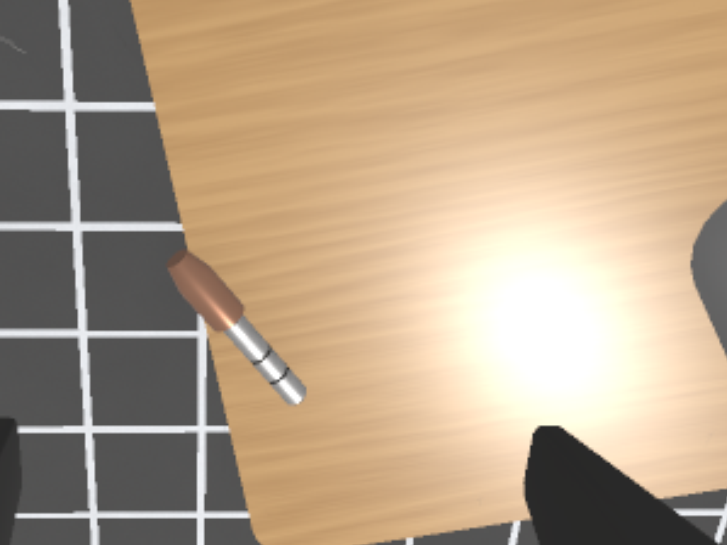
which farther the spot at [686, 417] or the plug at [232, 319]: The spot at [686, 417]
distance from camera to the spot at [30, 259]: 21.9 centimetres
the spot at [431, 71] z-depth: 21.1 centimetres
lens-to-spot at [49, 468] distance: 25.0 centimetres
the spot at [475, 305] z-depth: 24.3 centimetres
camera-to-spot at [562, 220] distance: 23.5 centimetres
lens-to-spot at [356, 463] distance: 26.2 centimetres
